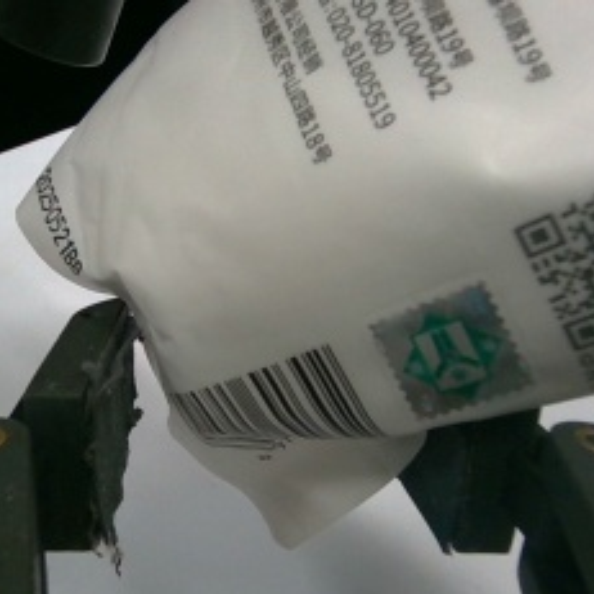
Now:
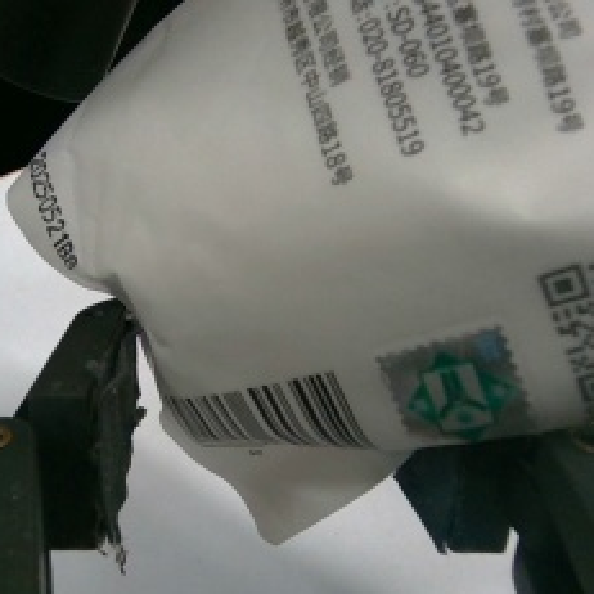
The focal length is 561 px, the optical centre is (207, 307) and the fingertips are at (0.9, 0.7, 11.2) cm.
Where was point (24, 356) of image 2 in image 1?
[59, 296]
